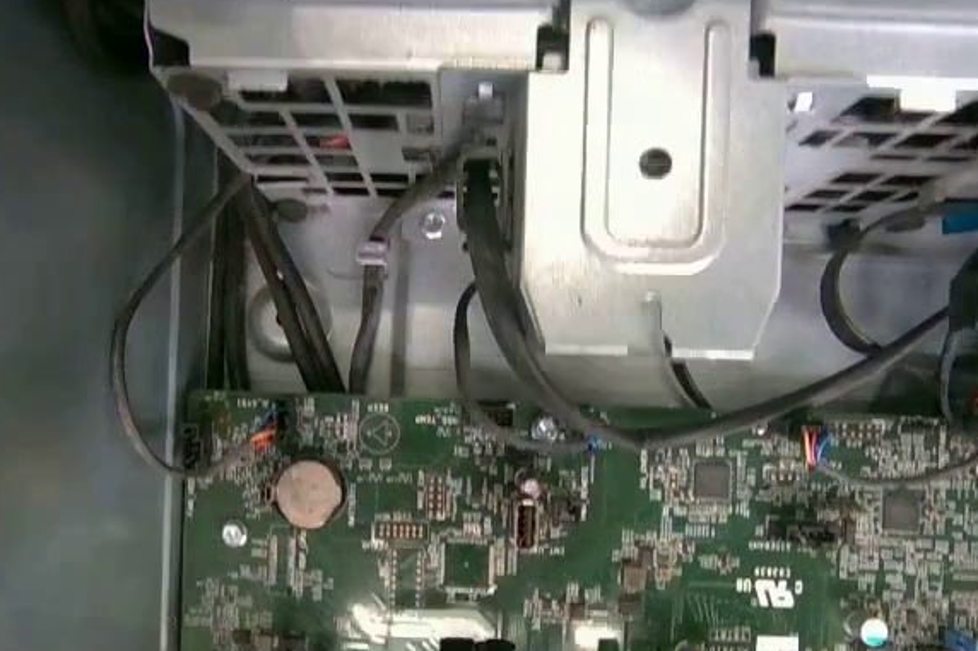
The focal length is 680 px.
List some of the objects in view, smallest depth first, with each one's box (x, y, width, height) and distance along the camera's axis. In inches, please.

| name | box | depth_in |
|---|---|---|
| black cable | [463, 162, 484, 287] | 5.4 |
| black cable | [349, 152, 111, 243] | 7.4 |
| black cable | [819, 203, 135, 152] | 7.6 |
| silver screw | [530, 415, 29, 28] | 8.1 |
| silver screw | [222, 521, 26, 27] | 8.2 |
| black cable | [239, 190, 106, 203] | 8.3 |
| silver screw | [421, 210, 25, 31] | 8.6 |
| black cable | [238, 190, 89, 201] | 8.6 |
| black cable | [222, 208, 29, 183] | 8.7 |

